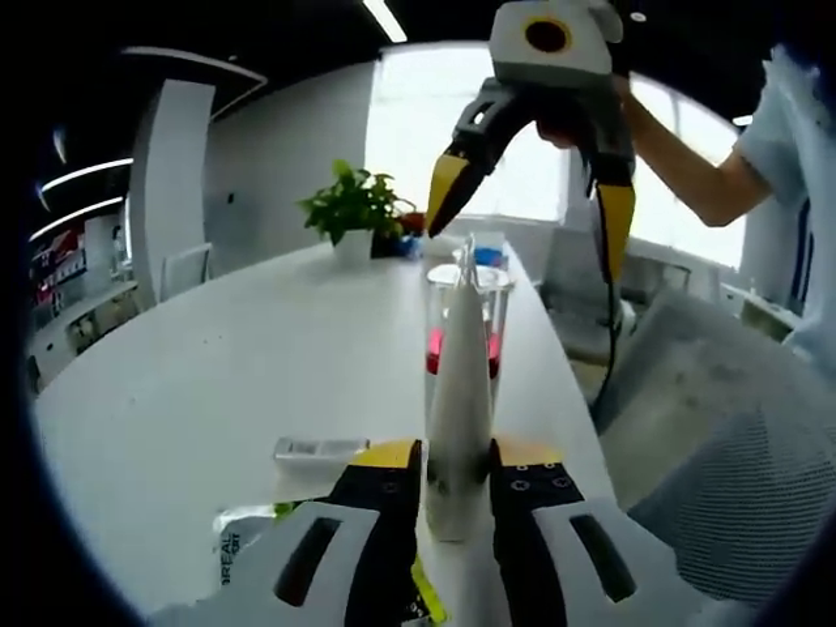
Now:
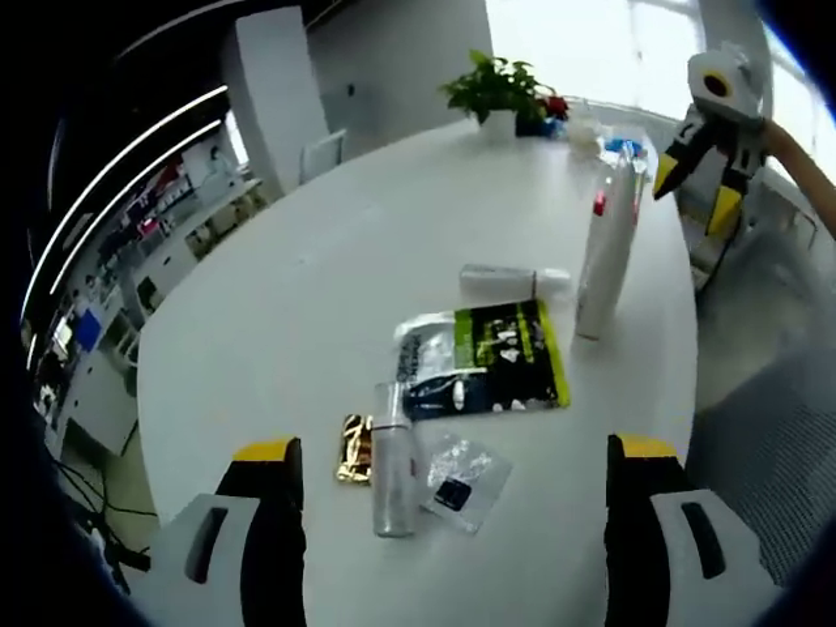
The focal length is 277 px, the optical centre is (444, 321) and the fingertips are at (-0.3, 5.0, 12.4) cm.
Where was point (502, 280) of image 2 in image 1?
[322, 462]
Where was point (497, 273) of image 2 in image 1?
[316, 453]
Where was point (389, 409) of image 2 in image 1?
out of view
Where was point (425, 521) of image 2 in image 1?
out of view
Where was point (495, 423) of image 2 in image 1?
out of view
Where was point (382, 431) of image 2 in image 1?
out of view
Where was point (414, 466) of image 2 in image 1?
out of view
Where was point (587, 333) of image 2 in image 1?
[449, 538]
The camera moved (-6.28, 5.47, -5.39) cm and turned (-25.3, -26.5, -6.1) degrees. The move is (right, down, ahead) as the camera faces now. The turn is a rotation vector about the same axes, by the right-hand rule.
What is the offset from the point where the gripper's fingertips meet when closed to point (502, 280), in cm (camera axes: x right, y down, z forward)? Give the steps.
In image 1: (322, 462)
Lens distortion: too large to triangulate
Estimated depth ~ 28.5 cm
Right of the camera ~ 6.1 cm
Down from the camera ~ -4.3 cm
Offset = (right, down, depth) - fingertips = (6.1, -4.3, 28.5) - (-0.3, 5.0, 12.4) = (6.4, -9.3, 16.1) cm
Between the fingers? no
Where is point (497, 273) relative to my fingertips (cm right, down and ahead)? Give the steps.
In image 1: (316, 453)
Lens distortion: too large to triangulate
Estimated depth ~ 28.7 cm
Right of the camera = (x - centre x) * depth / focal length = (497 - 444) * 28.7 / 277 = 5.5 cm
Down from the camera = (y - centre y) * depth / focal length = (273 - 321) * 28.7 / 277 = -5.0 cm
Offset = (right, down, depth) - fingertips = (5.5, -5.0, 28.7) - (-0.3, 5.0, 12.4) = (5.8, -10.0, 16.3) cm
Between the fingers? no
